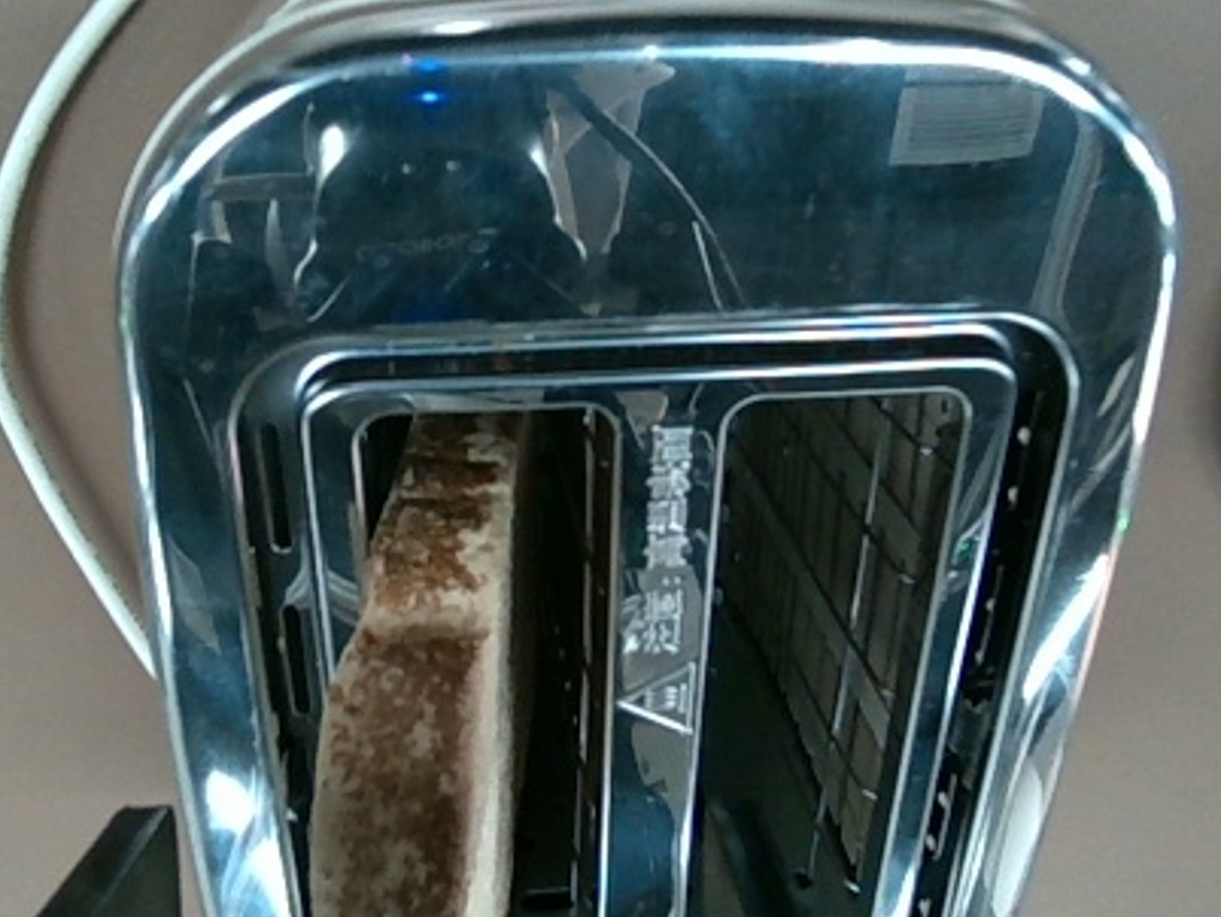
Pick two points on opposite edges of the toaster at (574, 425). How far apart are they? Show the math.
Actual span ≈ 14.7 cm
Endpoints: (136, 429), (1147, 421)
Apparent span = √((1147 − 136)² + (429 − 421)²) = 1011 px
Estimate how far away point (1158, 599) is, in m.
0.43
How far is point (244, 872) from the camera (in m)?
0.19
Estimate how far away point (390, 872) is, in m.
0.14
